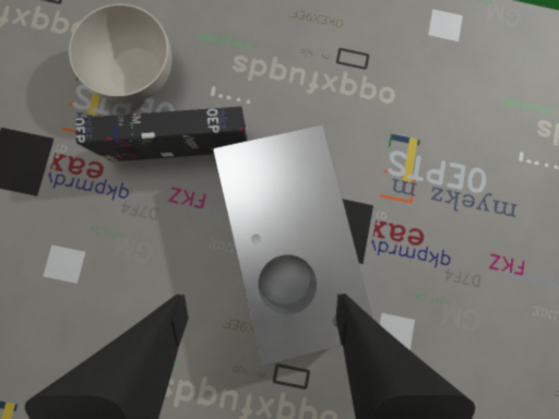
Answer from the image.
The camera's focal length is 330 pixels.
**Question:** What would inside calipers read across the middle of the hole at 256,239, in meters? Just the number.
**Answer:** 0.008

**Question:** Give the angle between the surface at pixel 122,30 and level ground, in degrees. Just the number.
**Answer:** 59

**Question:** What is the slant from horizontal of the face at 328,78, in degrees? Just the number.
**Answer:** 0

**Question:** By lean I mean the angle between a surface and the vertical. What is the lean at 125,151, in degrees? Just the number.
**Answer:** 0

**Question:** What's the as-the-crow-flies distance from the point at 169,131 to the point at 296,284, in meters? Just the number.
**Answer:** 0.174

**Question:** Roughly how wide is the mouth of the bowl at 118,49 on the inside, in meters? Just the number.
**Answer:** 0.082

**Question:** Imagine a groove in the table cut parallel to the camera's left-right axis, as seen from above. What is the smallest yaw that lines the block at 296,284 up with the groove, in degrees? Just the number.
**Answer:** 77

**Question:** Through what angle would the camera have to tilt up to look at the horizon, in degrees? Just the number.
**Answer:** 84

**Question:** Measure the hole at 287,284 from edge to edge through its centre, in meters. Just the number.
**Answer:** 0.047

